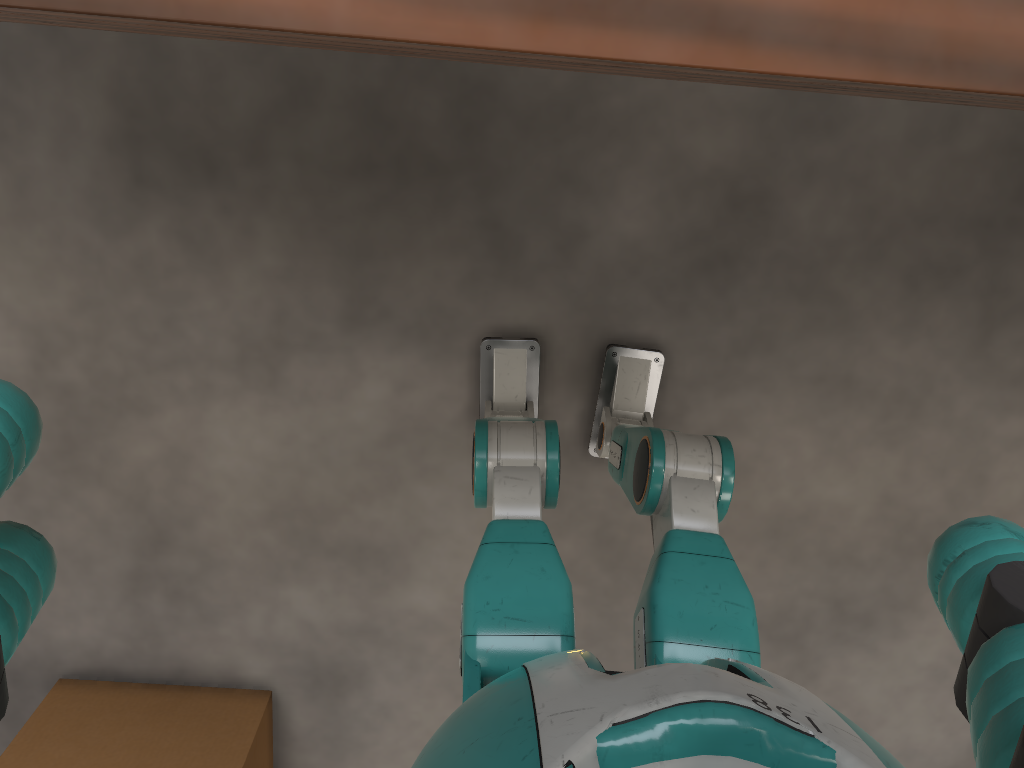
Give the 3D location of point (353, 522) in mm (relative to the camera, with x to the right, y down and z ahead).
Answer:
(-281, 245, 1480)

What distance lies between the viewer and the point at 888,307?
1.365m

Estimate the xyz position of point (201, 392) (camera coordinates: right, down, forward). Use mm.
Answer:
(-520, 14, 1397)

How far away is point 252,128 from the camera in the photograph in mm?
1261

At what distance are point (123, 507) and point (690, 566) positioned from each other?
105.5 cm

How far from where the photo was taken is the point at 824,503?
1480mm

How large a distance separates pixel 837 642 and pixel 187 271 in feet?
4.384

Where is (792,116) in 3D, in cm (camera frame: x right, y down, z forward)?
(42.5, -40.5, 126.5)

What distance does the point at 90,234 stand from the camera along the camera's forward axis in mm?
1309

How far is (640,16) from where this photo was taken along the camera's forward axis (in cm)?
40.7

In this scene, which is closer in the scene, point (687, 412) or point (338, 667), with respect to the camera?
point (687, 412)

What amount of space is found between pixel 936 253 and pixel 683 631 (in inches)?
33.92

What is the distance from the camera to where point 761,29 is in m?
0.410

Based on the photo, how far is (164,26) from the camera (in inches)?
17.99

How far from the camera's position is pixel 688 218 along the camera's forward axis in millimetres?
1313

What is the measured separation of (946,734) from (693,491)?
1128 mm

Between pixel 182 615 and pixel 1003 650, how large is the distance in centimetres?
163.5

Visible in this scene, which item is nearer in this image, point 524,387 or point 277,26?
point 277,26

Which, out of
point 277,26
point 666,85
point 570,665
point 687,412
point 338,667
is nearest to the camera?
point 277,26

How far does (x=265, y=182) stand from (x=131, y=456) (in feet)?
1.752

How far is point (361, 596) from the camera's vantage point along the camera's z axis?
1529mm

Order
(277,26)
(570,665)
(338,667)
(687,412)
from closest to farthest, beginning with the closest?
(277,26)
(570,665)
(687,412)
(338,667)

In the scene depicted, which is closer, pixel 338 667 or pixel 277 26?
pixel 277 26
